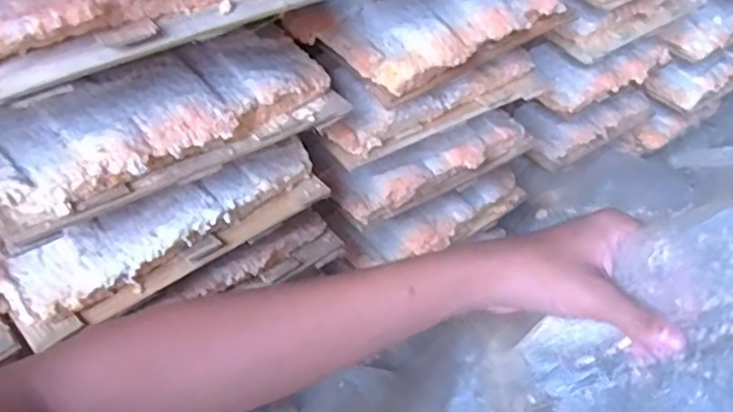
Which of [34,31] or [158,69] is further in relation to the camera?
[158,69]

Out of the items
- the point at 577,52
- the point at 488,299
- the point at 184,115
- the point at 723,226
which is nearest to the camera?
the point at 723,226

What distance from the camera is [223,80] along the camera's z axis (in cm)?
43.3

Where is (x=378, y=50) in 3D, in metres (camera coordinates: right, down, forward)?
(0.010, -0.117, 0.480)

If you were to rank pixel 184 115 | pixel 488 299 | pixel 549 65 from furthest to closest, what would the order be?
pixel 549 65 → pixel 184 115 → pixel 488 299

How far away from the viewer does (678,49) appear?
0.80 metres

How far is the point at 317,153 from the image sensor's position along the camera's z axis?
60.2 cm

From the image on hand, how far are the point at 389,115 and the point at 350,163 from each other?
0.05 metres

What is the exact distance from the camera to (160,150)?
0.39 meters

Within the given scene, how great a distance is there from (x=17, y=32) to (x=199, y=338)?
0.534 ft

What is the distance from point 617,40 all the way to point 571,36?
0.179 ft

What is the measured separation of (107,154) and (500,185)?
44.8 centimetres

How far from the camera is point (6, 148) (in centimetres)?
38.8

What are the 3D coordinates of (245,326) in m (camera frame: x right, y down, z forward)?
(-0.057, 0.058, 0.315)

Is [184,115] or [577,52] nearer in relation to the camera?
[184,115]

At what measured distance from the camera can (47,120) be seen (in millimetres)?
398

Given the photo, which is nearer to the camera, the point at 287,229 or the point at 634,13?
the point at 287,229

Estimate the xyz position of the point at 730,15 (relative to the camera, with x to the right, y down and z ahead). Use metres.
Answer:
(0.486, -0.255, 0.816)

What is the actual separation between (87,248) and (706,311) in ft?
1.22

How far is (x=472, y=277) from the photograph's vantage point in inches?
13.19

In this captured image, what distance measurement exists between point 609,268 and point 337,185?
11.80 inches

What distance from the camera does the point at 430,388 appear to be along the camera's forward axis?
0.50m

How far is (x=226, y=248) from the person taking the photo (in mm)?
464
